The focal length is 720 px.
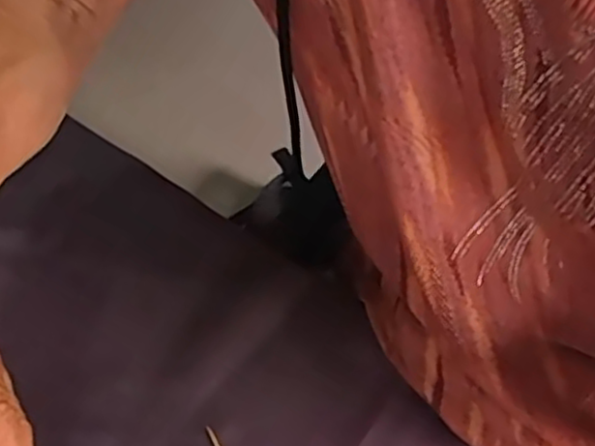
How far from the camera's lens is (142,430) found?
1.369 ft

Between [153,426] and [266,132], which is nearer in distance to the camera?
[153,426]

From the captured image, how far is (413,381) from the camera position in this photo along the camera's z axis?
400 mm

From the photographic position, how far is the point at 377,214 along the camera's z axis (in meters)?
0.367

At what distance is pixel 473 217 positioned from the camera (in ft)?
1.023

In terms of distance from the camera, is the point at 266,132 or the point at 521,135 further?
the point at 266,132

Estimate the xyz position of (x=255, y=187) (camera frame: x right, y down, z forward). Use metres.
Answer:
(-0.066, -0.057, 1.150)

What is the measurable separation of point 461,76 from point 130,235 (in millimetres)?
282

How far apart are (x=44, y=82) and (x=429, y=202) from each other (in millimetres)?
181

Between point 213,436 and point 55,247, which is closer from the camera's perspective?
point 213,436

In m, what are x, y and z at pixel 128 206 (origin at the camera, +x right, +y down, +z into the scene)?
(-0.115, -0.011, 0.497)

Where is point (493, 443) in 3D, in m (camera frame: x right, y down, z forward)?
(0.104, 0.117, 0.370)

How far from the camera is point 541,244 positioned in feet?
1.008

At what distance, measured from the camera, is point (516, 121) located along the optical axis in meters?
0.257

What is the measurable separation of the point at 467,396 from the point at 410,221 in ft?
0.410

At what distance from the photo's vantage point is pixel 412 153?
0.952 ft

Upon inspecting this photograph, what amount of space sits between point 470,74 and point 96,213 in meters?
0.299

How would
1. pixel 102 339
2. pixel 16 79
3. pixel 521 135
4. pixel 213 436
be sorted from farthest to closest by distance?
pixel 102 339, pixel 213 436, pixel 16 79, pixel 521 135

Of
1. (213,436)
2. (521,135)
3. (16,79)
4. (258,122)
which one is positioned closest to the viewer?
(521,135)

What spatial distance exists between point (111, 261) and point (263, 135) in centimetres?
71.2

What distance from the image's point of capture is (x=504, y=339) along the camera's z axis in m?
0.339

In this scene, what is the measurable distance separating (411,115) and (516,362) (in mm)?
141

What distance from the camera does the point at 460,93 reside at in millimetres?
282
